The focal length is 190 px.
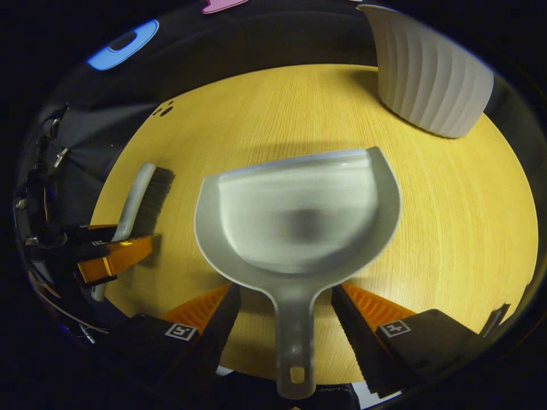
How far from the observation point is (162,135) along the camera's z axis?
1.243 ft

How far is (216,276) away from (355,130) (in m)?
0.288

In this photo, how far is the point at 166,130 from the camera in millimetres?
384

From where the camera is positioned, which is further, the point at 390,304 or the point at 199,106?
the point at 199,106

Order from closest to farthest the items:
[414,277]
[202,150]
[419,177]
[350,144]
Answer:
1. [414,277]
2. [419,177]
3. [350,144]
4. [202,150]

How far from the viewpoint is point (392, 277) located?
141mm

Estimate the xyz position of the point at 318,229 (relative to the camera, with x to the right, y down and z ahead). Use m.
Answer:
(0.045, 0.028, 0.176)

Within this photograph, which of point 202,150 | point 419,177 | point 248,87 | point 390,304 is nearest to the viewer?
point 390,304

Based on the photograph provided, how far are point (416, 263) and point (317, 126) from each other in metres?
0.246

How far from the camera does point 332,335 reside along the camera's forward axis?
0.132m

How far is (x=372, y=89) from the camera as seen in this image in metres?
0.257

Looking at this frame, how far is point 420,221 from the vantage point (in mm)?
153

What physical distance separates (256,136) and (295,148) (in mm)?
74

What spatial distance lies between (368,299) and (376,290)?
58mm

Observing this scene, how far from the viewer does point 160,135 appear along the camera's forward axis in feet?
1.251

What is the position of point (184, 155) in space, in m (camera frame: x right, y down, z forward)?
(-0.170, -0.107, 0.304)

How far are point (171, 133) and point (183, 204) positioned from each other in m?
0.259

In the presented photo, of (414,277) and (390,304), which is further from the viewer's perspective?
(414,277)

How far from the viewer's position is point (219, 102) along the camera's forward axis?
366 mm

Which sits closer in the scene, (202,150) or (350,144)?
(350,144)

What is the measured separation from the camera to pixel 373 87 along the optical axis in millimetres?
258

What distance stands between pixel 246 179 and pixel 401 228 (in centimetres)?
18.8

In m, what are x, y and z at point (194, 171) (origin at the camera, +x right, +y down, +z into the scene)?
(-0.130, -0.062, 0.274)
